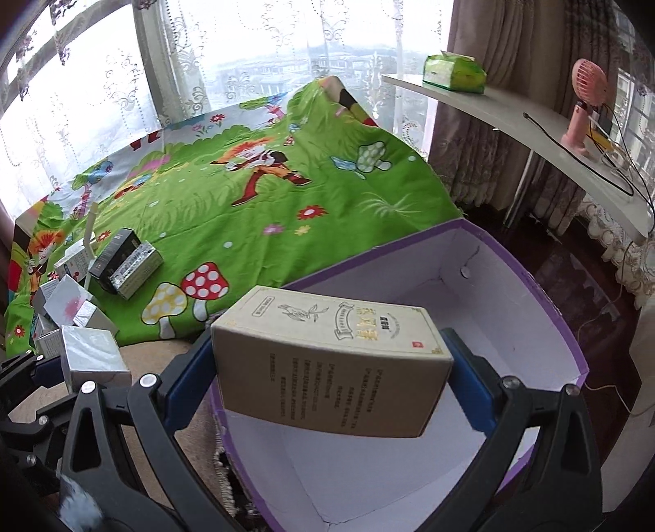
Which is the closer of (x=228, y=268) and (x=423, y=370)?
(x=423, y=370)

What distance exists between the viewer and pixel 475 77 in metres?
0.399

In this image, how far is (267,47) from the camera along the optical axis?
50.7 centimetres

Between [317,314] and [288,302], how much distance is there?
0.057 ft

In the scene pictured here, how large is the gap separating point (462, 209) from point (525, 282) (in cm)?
104.5

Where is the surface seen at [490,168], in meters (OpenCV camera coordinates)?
(0.711, -0.386, 0.924)

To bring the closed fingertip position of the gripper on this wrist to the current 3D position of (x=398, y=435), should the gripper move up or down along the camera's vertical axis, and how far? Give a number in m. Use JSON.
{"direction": "down", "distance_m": 0.045}

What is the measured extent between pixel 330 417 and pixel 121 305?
0.947 feet

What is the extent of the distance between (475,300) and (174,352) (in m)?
0.357

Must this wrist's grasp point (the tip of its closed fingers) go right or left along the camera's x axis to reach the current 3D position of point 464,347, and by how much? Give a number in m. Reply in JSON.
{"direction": "right", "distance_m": 0.053}

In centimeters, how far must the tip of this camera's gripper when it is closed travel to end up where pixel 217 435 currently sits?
15.1

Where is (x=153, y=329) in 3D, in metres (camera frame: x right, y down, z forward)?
(-0.182, 0.077, 0.202)

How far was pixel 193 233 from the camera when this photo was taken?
0.977 ft

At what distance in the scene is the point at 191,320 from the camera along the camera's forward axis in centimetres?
21.2

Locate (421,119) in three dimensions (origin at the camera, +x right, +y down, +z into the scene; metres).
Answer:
(0.359, -0.540, 0.859)

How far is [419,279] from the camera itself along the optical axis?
1.077ft

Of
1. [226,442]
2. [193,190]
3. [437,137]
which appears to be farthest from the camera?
[437,137]

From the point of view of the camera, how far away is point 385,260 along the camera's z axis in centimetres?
25.6

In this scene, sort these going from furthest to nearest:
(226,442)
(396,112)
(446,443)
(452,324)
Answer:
(396,112) → (452,324) → (446,443) → (226,442)

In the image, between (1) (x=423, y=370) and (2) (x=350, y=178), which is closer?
(1) (x=423, y=370)

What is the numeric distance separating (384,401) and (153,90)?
829 mm

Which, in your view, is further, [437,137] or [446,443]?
[437,137]

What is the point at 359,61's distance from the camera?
1.899 ft

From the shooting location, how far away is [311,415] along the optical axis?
9.0 centimetres

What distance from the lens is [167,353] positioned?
0.183 metres

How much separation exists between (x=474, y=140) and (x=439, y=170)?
0.201 meters

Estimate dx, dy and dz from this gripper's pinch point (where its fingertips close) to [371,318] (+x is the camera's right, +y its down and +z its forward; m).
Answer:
(0.016, -0.008, -0.020)
